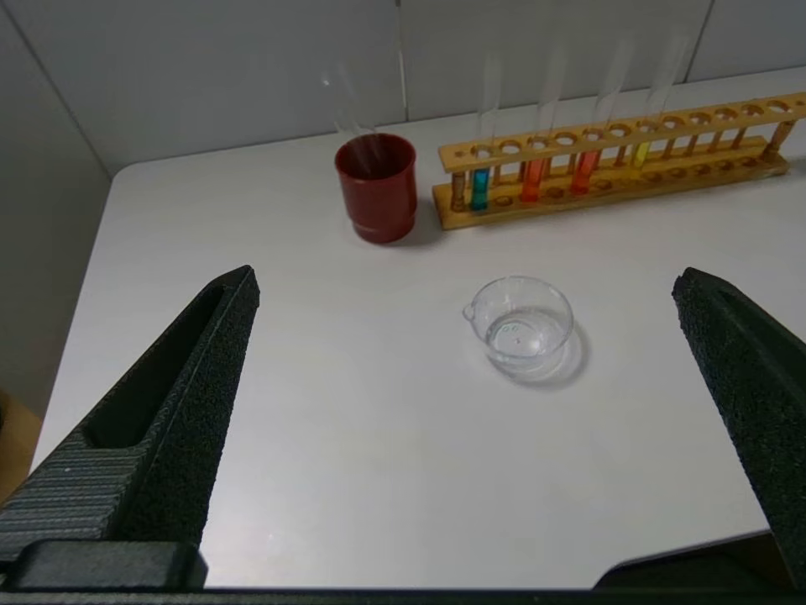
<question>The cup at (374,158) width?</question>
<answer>about 2.8 inches</answer>
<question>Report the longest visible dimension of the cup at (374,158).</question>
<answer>about 4.3 inches</answer>
